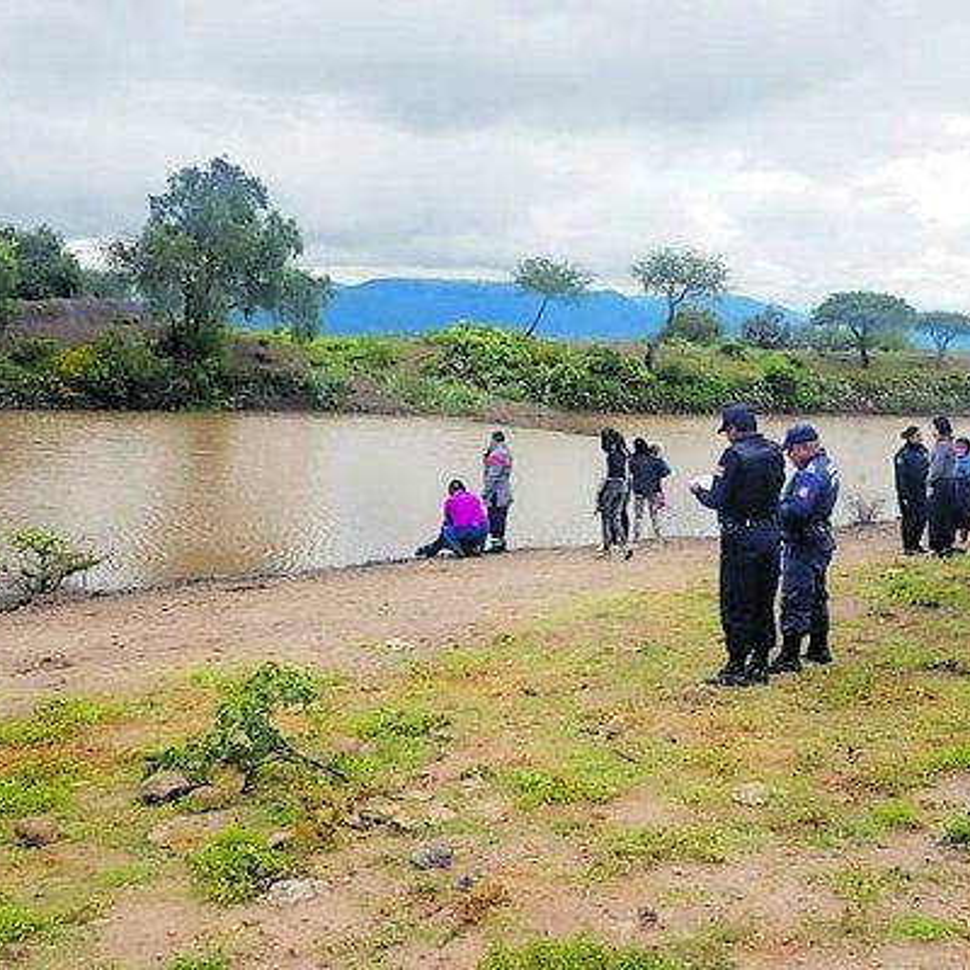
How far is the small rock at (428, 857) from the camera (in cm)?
571.5
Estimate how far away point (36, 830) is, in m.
6.047
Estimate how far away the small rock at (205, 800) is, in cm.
647.7
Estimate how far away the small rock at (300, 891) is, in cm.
538.3
